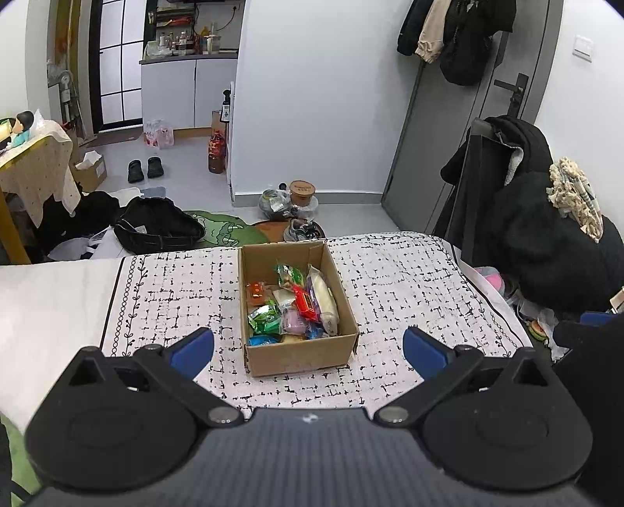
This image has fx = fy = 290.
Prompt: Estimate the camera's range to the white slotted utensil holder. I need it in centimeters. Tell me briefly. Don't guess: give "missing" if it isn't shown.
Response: missing

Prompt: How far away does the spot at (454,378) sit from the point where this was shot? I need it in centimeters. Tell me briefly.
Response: Roughly 7.2 centimetres from the viewpoint.

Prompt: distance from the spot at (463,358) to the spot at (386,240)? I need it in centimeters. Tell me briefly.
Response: Close to 63.7 centimetres.

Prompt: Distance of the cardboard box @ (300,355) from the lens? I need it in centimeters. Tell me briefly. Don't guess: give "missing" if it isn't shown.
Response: About 38.2 centimetres from the camera.

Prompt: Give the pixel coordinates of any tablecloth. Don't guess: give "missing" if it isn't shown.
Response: (394,281)

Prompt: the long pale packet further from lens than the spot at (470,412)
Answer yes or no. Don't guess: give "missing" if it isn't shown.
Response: yes

